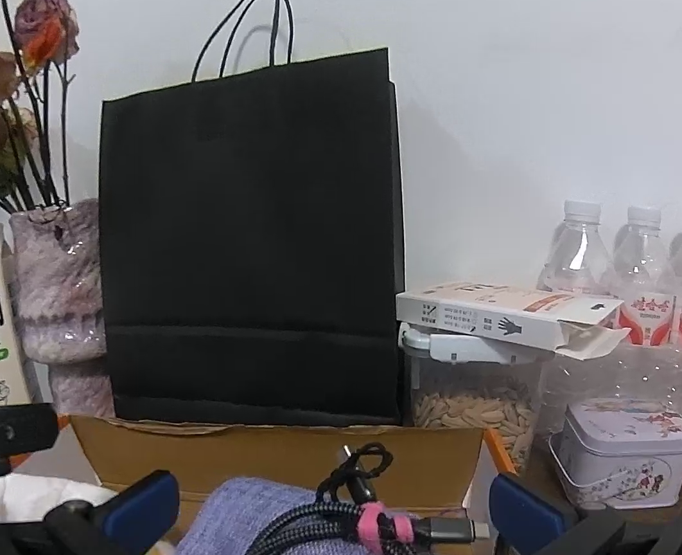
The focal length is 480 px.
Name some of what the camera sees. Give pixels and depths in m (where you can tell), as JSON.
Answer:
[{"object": "cardboard box", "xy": [271, 458], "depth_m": 0.318}, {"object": "coiled cable", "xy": [335, 542]}]

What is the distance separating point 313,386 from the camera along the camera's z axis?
13.85 inches

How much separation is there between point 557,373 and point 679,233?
0.195 metres

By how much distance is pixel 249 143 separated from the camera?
1.113ft

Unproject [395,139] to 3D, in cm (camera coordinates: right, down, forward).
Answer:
(3.7, -9.6, 31.8)

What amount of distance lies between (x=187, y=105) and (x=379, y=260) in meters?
0.195

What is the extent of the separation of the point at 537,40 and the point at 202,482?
1.580 ft

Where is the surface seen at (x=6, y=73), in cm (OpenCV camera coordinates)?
(-27.3, -18.6, 30.2)

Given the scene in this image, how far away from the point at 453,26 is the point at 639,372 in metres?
0.356

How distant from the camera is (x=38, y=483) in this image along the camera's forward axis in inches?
8.72

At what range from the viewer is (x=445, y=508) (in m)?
0.312

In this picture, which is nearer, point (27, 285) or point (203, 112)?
point (203, 112)

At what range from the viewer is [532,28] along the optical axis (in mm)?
383

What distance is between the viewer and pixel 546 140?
0.399m

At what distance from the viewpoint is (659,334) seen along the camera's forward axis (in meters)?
0.350

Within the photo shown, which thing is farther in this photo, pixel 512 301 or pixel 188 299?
pixel 188 299

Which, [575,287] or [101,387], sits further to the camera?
[101,387]

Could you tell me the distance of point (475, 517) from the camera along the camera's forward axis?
0.929ft
